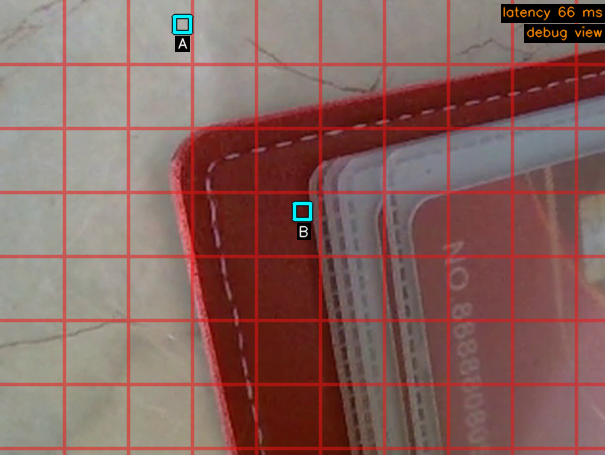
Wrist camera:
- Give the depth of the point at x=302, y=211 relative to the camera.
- ~83mm
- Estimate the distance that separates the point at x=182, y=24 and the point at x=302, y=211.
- ~23mm
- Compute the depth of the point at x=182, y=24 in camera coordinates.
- ~80mm
